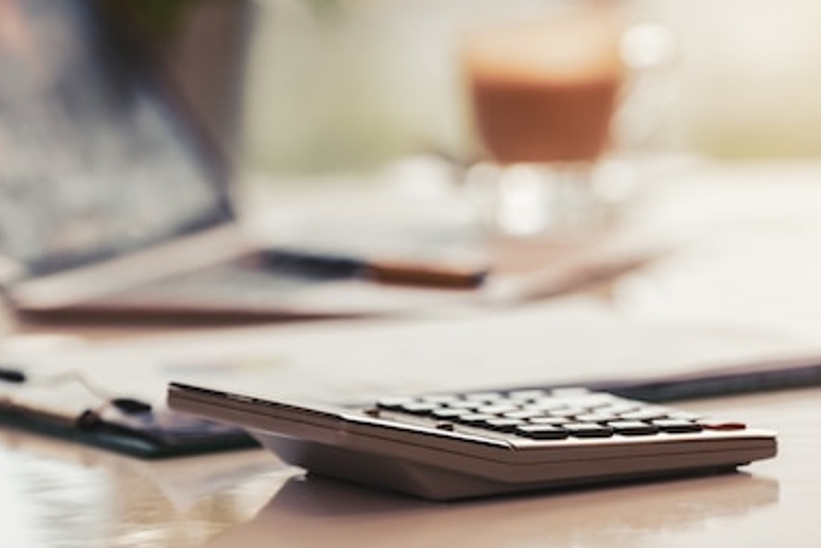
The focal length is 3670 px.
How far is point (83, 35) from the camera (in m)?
1.623
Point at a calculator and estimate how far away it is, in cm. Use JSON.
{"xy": [484, 438], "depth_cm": 114.2}
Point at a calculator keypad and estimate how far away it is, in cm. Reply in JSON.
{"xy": [544, 414], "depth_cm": 117.4}
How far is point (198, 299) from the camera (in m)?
1.472
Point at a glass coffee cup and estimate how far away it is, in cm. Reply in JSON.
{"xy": [559, 115], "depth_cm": 171.5}
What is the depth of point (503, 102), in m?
1.717
